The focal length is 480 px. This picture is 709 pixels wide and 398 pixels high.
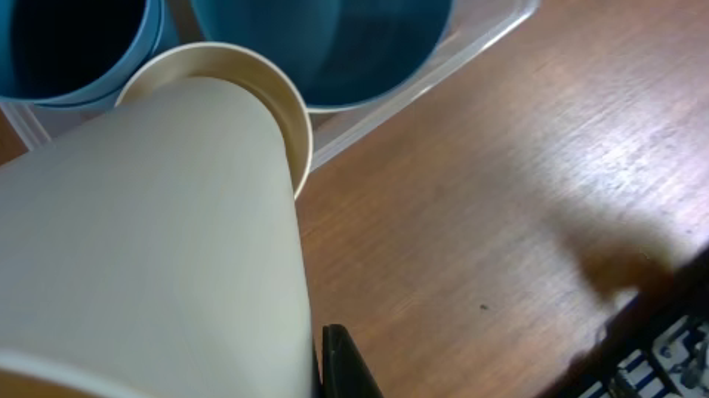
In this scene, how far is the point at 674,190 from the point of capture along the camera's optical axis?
0.461m

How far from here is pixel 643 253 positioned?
0.461 m

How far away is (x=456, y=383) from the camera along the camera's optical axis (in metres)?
0.438

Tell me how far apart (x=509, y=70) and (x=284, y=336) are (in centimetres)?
39.6

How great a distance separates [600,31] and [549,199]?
0.154 meters

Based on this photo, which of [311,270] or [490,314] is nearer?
[311,270]

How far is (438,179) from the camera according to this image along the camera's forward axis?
0.417 metres

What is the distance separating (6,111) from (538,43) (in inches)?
15.87

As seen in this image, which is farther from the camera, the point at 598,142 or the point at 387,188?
the point at 598,142

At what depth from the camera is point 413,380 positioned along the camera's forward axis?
16.93 inches

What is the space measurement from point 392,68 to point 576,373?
332mm

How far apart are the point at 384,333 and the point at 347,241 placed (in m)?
0.087

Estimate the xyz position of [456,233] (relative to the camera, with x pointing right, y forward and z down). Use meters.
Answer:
(0.087, 0.424, 0.029)

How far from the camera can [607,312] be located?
46.0cm

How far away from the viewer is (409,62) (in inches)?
12.50

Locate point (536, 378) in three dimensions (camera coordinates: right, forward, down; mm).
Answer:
(164, 452, 162)

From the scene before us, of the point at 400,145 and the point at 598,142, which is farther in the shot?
the point at 598,142

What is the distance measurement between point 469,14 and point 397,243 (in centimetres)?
19.0

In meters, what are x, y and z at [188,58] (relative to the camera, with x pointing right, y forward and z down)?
(-0.069, 0.193, -0.058)

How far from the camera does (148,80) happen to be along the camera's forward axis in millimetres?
187

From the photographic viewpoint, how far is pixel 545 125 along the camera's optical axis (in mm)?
431
